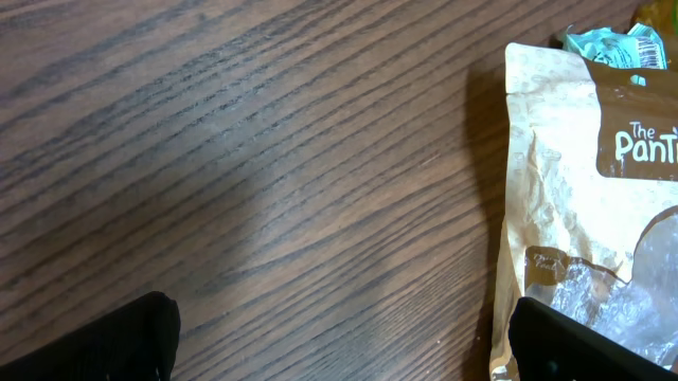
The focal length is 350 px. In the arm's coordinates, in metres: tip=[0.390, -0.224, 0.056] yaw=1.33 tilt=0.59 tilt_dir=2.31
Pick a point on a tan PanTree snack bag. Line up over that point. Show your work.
Tan PanTree snack bag: at (591, 170)
Where the gripper would land: (288, 268)
Offset right in the picture ≈ 0.133 m
Offset up in the picture ≈ 0.045 m
Picture right, in the arm's axes = (cos(yaw), sin(yaw)) = (cos(1.33), sin(1.33)) = (0.238, 0.971)
Picture up, in the arm's axes = (-sin(yaw), cos(yaw)) = (-0.971, 0.238)
Move = offset right · picture right + offset up · picture up = 0.133 · (0.238, 0.971) + 0.045 · (-0.971, 0.238) = (-0.012, 0.140) m
New position = tip + move = (0.390, -0.224) + (-0.012, 0.140) = (0.378, -0.084) m
Distance to move = √((-0.012)² + 0.140²) = 0.141 m
Already lined up (within 0.02 m)? 0.141 ≥ 0.02, so no
